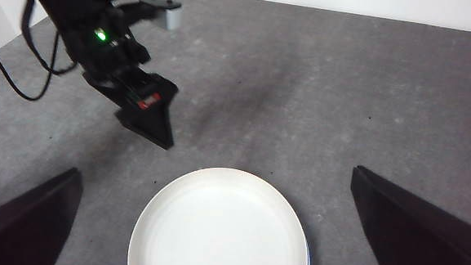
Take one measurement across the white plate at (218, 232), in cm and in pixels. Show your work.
Actual size ≈ 20.4 cm
Opposite edges: (134, 227), (302, 227)
Apparent size = 302 − 134 = 168 px
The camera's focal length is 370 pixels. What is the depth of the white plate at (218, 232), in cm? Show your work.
Distance = focal length × actual size ÷ apparent size = 370 × 20.4 ÷ 168 = 44.9 cm
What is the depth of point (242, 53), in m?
0.730
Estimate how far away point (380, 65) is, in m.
0.660
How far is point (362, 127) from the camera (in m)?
0.562
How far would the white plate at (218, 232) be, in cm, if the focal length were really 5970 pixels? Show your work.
Distance = focal length × actual size ÷ apparent size = 5970 × 20.4 ÷ 168 = 724.9 cm
